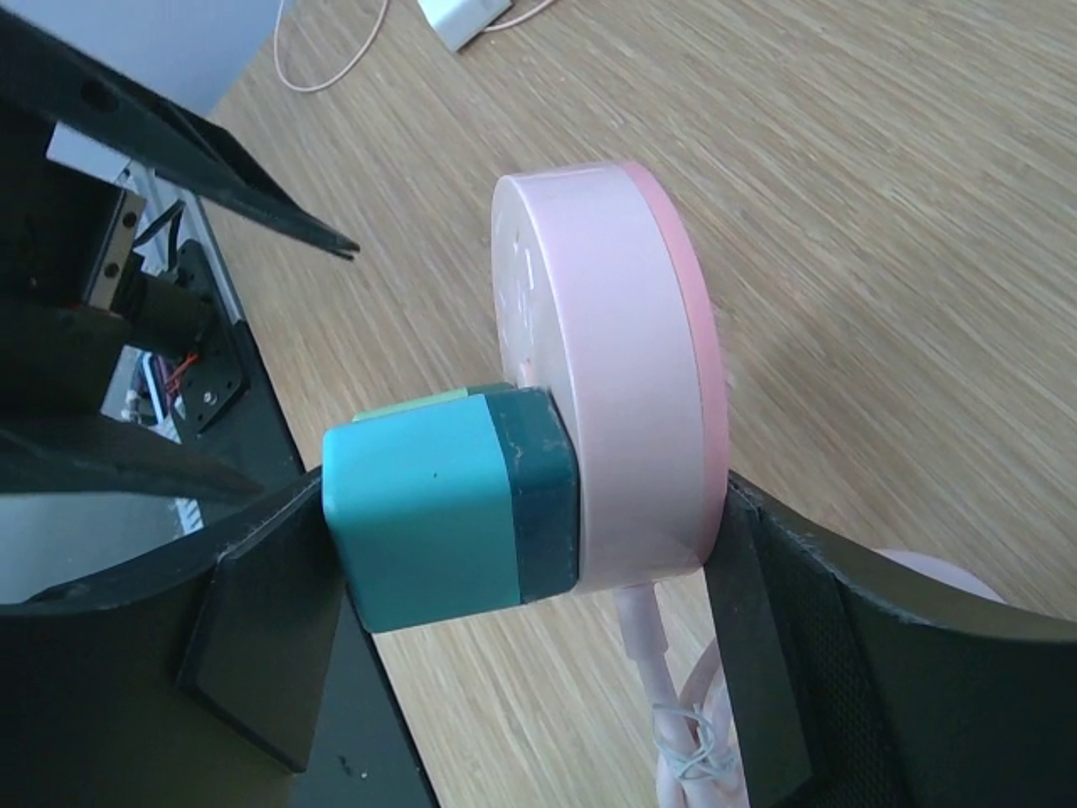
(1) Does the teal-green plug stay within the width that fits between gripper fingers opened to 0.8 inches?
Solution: No
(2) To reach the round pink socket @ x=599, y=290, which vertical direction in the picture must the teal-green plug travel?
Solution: Up
